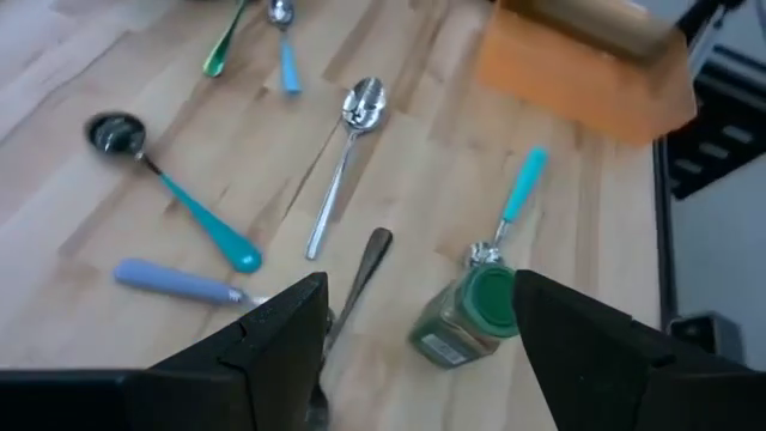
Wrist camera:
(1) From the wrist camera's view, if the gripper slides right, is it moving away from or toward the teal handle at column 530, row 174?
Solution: Toward.
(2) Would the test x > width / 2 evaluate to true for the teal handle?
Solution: Yes.
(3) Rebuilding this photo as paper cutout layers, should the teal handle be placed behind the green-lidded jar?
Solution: Yes.
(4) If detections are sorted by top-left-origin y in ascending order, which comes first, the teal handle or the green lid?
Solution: The teal handle.
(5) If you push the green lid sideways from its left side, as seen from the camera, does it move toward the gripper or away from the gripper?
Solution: Away from the gripper.
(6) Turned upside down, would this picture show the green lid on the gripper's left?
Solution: Yes.
